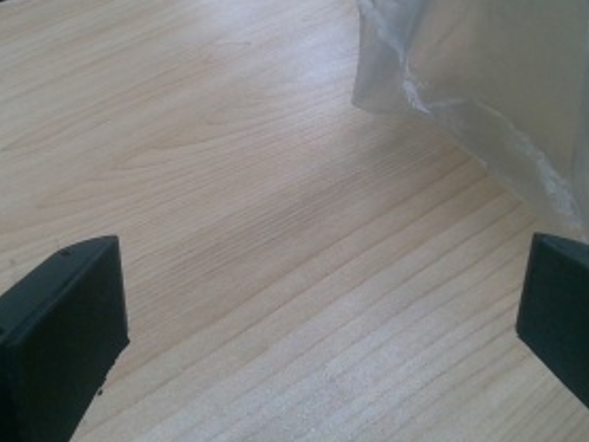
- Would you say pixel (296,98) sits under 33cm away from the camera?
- yes
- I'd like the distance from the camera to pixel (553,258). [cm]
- around 9.0cm
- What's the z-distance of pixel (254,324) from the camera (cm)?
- around 17.3cm
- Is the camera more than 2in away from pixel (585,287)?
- yes
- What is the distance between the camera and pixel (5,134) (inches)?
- around 9.9in
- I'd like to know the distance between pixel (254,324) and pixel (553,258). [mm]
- around 110mm
